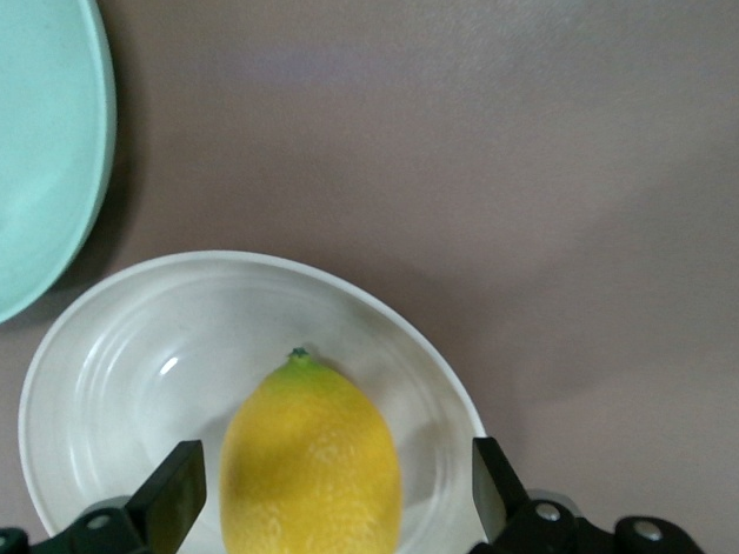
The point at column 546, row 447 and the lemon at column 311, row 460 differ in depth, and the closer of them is the lemon at column 311, row 460.
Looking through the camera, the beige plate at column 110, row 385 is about nineteen centimetres away.
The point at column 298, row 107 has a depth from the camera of sixteen centimetres.
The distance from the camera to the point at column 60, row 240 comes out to seventeen centimetres.
